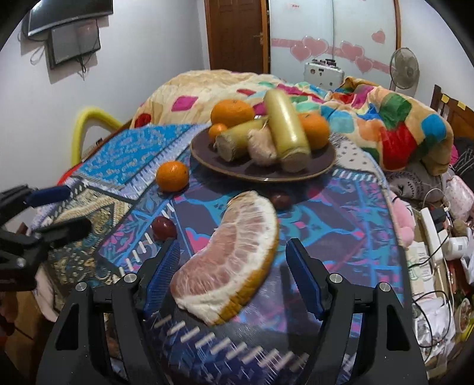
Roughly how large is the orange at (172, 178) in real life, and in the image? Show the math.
Real size ≈ 3.3 cm
Edge pixels: (172, 161), (172, 192)
Apparent size = 192 - 161 = 31 px
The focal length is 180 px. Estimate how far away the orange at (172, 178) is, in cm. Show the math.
Distance from the camera = focal length * real size / apparent size = 180 * 3.3 / 31 = 19.2 cm
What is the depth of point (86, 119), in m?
0.885
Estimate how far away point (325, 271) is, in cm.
7.6
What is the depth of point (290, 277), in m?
0.119
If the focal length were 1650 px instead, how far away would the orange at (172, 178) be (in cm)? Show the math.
Distance from the camera = focal length * real size / apparent size = 1650 * 3.3 / 31 = 175.6 cm
